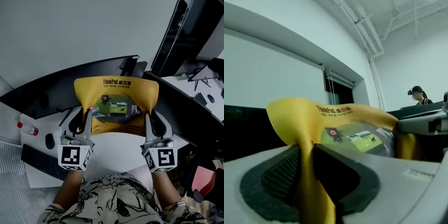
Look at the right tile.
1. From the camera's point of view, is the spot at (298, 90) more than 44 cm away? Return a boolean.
true
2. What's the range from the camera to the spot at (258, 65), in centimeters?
43.7 cm
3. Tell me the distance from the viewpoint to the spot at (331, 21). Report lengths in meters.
1.173 m
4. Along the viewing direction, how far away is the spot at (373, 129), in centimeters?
20.4 cm
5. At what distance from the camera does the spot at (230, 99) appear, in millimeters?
312 mm
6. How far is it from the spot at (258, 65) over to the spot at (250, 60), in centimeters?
5.4 cm
